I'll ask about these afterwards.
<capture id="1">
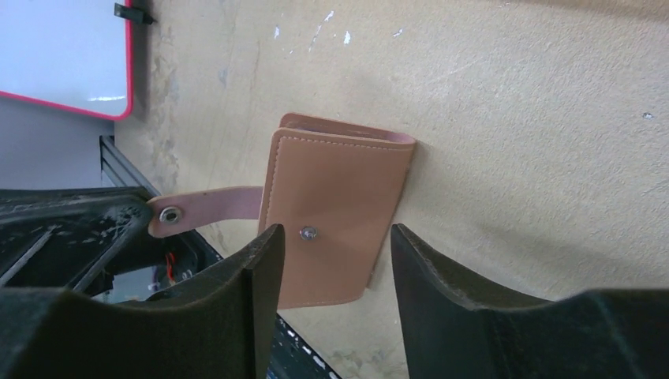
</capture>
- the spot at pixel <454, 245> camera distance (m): 0.180
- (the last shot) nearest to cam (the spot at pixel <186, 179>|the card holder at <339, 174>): card holder at <339, 174>
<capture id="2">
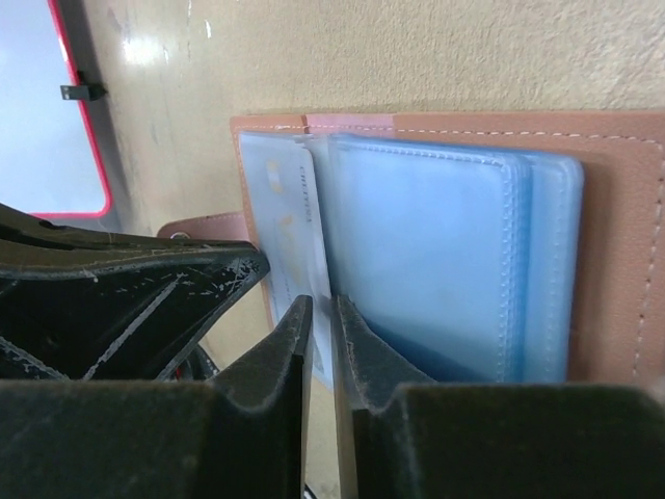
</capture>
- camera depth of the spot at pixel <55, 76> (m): 0.429
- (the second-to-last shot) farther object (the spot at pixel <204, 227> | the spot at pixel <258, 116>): spot at pixel <204, 227>
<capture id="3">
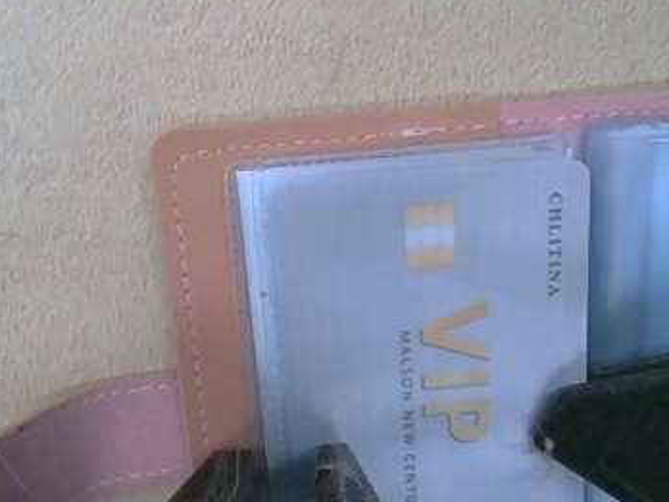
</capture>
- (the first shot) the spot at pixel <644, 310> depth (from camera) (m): 0.033
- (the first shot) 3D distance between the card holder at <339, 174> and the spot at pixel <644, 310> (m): 0.144
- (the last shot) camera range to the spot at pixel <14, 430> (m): 0.144
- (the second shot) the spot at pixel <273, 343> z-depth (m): 0.098
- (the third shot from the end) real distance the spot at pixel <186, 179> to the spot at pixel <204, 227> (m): 0.061
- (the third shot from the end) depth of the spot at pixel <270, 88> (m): 0.266
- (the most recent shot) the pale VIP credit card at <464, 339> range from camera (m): 0.149
